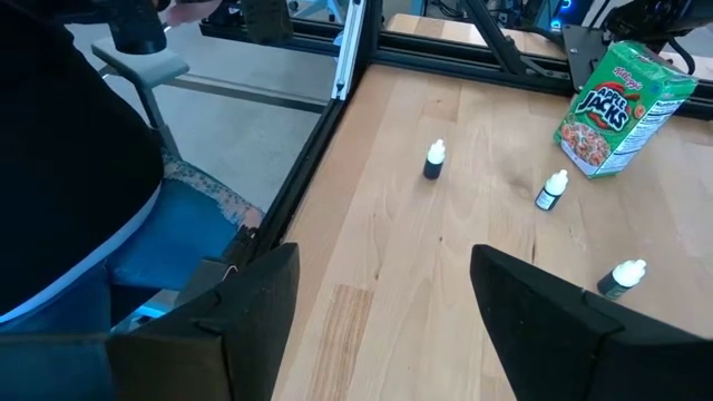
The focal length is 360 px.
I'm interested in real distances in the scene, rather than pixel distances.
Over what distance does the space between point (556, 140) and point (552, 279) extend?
1.399ft

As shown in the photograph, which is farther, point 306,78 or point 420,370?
point 306,78

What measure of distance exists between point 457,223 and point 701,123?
0.40 m

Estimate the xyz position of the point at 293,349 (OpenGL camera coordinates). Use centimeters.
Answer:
(-4.8, -11.8, -28.3)

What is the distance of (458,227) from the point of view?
362 millimetres

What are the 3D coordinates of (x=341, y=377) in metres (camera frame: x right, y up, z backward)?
(-0.010, -0.134, -0.270)

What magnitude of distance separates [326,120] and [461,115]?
0.18m

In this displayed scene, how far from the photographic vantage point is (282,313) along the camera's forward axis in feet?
0.29

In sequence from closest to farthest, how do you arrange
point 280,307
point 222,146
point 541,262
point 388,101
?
point 280,307 → point 541,262 → point 388,101 → point 222,146

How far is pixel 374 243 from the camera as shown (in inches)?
13.72

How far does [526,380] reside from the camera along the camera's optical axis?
79 millimetres

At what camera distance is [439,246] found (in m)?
0.35

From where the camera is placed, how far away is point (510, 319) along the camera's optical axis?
0.279ft

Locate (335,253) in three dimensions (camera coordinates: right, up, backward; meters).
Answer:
(-0.018, -0.051, -0.340)

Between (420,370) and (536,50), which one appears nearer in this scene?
(420,370)

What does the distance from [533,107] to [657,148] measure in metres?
0.15

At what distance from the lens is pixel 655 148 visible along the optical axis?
17.57 inches

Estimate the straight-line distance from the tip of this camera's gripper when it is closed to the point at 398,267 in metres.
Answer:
0.23

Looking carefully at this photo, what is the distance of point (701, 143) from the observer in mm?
454

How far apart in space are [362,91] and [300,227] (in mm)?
245

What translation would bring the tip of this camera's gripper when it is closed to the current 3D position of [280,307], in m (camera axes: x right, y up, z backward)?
(-0.028, -0.008, 0.022)

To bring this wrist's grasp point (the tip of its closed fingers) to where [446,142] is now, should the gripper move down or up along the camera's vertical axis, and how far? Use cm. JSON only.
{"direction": "up", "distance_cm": 8.8}

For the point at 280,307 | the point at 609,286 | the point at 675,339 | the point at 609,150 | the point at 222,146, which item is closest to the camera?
the point at 675,339

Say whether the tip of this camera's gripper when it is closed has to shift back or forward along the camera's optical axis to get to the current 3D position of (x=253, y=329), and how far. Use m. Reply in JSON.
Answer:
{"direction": "back", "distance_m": 0.039}

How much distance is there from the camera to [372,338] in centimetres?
29.0

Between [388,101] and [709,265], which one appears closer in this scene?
[709,265]

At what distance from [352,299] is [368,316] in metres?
0.02
